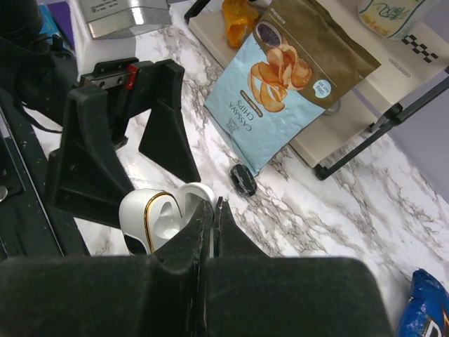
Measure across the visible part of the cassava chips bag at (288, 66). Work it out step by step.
Actual size ≈ 25.9 cm
Edge pixels: (221, 126), (336, 24)
Apparent size = sqrt((336 - 221)^2 + (126 - 24)^2) = 154 px
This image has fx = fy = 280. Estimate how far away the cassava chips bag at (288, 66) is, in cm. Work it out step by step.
Distance from the camera = focal length * actual size / apparent size = 280 * 25.9 / 154 = 47.1 cm
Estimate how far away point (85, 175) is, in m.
0.199
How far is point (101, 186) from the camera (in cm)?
20.0
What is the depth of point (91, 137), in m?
0.169
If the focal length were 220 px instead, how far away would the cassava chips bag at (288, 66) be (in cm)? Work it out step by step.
Distance from the camera = focal length * actual size / apparent size = 220 * 25.9 / 154 = 37.0 cm
